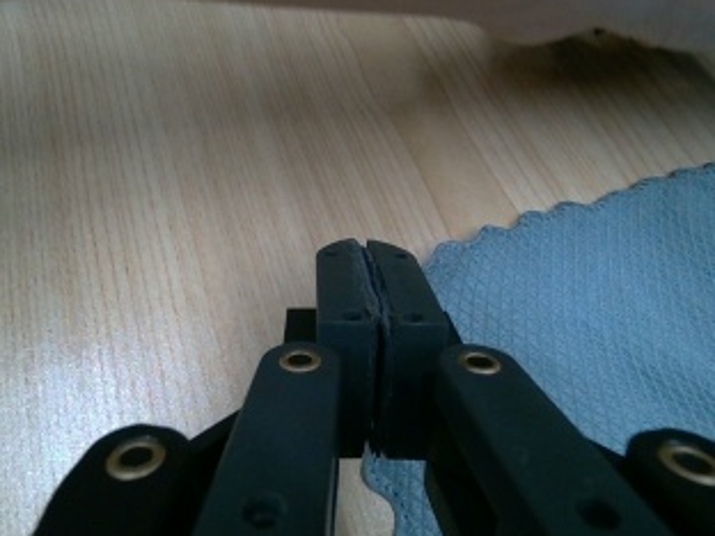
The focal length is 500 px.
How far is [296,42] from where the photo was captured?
154 millimetres

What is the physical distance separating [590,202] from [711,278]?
3.6 cm

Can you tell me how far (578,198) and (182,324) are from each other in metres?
0.111

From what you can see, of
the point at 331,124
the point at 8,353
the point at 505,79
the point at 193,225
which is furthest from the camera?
the point at 505,79

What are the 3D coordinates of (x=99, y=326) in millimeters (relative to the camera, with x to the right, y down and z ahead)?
(-56, 13, 103)

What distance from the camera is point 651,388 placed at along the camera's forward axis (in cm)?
11.9

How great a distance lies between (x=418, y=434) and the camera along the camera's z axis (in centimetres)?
8.0

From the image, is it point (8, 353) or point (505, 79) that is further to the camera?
point (505, 79)

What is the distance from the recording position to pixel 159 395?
0.098 m

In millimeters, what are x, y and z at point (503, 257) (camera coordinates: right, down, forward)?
(36, -3, 129)

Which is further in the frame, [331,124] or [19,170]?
[331,124]

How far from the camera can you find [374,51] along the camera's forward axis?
0.517ft

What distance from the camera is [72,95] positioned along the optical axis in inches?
5.10

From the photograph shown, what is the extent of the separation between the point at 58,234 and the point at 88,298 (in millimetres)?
19

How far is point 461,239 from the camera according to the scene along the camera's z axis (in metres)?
0.130

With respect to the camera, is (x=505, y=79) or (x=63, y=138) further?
(x=505, y=79)

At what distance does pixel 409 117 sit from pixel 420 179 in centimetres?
2.2

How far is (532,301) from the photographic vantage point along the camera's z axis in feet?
0.408

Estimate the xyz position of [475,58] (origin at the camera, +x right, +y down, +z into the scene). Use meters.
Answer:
(0.038, -0.068, 0.164)

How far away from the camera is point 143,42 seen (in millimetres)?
142

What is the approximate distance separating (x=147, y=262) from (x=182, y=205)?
1.7cm

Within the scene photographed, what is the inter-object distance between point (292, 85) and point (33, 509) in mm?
121

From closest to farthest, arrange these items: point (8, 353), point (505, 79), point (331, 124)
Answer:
point (8, 353) → point (331, 124) → point (505, 79)
